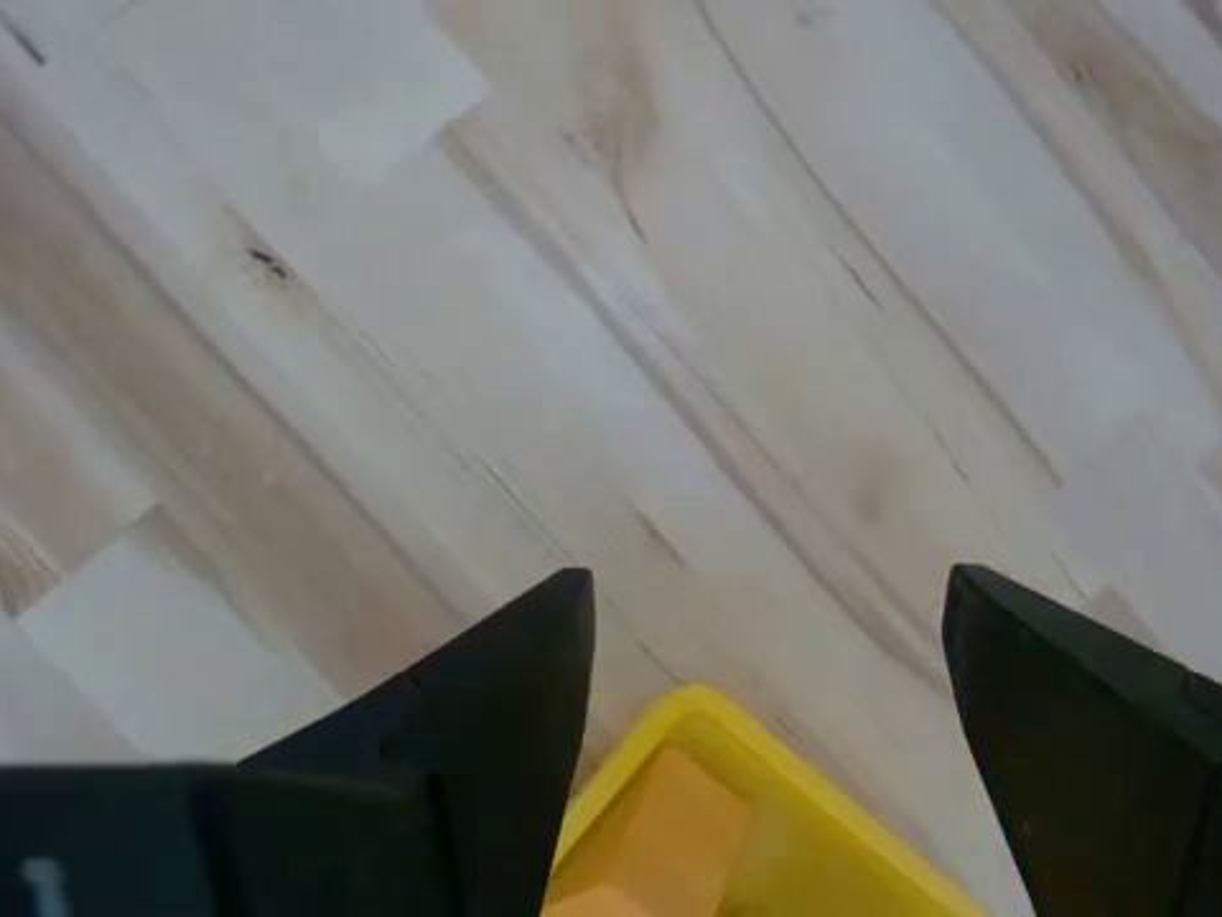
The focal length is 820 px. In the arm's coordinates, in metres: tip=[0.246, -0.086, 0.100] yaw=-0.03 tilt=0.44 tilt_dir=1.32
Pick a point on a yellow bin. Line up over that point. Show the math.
Yellow bin: at (823, 864)
Going straight down, the gripper lands at: (695, 564)
Offset right in the picture ≈ 0.034 m
Offset up in the picture ≈ -0.079 m
Picture right, in the arm's axes = (cos(yaw), sin(yaw)) = (cos(-0.03), sin(-0.03)) = (1.000, -0.030)
Picture up, in the arm's axes = (-sin(yaw), cos(yaw)) = (0.030, 1.000)
Move = offset right × picture right + offset up × picture up = 0.034 × (1.000, -0.030) + (-0.079) × (0.030, 1.000) = (0.032, -0.080) m
Target = tip + move = (0.246, -0.086) + (0.032, -0.080) = (0.278, -0.166) m
Distance to move = √(0.032² + (-0.080)²) = 0.086 m
Lined up before the move (within 0.02 m)? 0.086 ≥ 0.02, so no
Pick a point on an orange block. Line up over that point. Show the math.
Orange block: at (653, 857)
Going straight down, the gripper lands at: (695, 564)
Offset right in the picture ≈ -0.012 m
Offset up in the picture ≈ -0.068 m
Picture right, in the arm's axes = (cos(yaw), sin(yaw)) = (cos(-0.03), sin(-0.03)) = (1.000, -0.030)
Picture up, in the arm's axes = (-sin(yaw), cos(yaw)) = (0.030, 1.000)
Move = offset right × picture right + offset up × picture up = -0.012 × (1.000, -0.030) + (-0.068) × (0.030, 1.000) = (-0.014, -0.068) m
Target = tip + move = (0.246, -0.086) + (-0.014, -0.068) = (0.232, -0.154) m
Distance to move = √((-0.014)² + (-0.068)²) = 0.069 m
Lined up before the move (within 0.02 m)? 0.069 ≥ 0.02, so no
